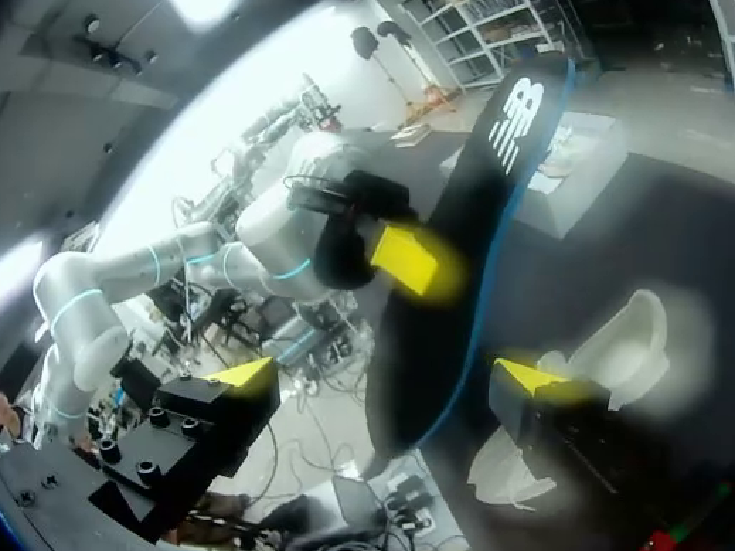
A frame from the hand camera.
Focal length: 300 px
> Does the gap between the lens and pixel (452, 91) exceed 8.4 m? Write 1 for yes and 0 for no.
0
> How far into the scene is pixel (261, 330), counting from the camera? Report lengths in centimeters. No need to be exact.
Maybe 201 cm.
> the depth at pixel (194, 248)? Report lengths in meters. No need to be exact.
0.58 m from the camera.
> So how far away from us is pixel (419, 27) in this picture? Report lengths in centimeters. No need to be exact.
That's 366 cm.
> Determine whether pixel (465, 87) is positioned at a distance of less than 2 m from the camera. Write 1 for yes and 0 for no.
0
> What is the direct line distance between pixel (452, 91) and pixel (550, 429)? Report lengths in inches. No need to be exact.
Estimated: 217 in.
